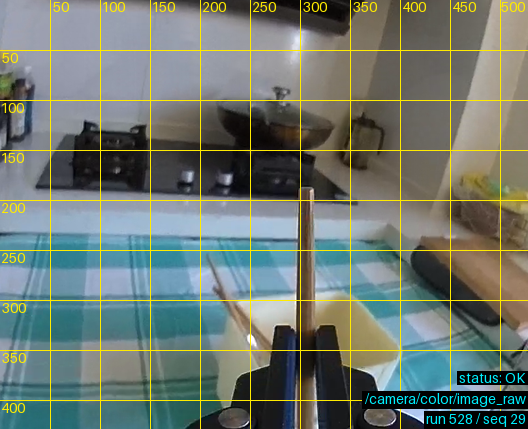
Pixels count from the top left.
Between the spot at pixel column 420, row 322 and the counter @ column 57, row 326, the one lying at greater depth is the spot at pixel column 420, row 322.
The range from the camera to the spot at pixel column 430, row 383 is 507 mm.
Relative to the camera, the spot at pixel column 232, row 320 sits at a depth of 387 mm.
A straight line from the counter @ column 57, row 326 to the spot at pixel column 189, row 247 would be 305 mm long.
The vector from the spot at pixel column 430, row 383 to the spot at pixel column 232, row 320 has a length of 325 mm.
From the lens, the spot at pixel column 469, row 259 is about 754 mm away.
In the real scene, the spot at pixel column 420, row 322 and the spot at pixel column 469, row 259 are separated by 208 mm, point to point.
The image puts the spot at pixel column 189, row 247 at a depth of 736 mm.
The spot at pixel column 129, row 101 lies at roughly 1163 mm from the camera.
